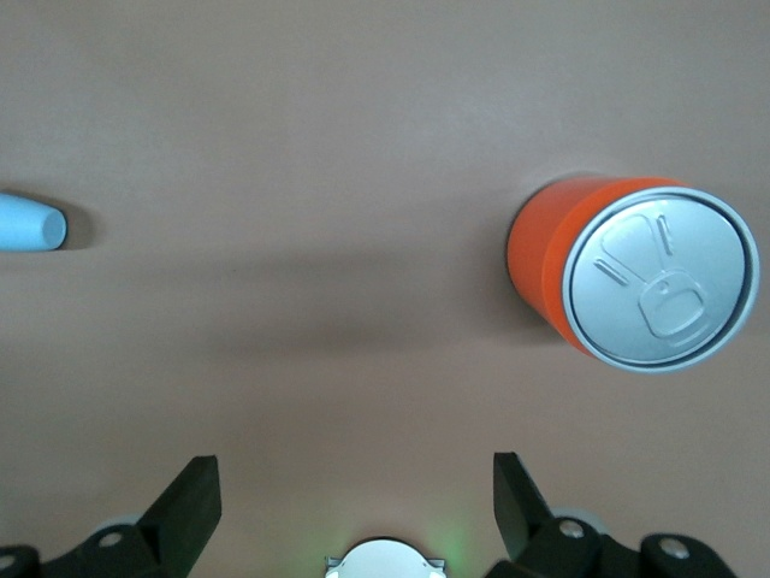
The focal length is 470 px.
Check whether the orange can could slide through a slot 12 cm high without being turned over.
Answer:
No.
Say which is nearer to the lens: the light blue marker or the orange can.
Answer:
orange can
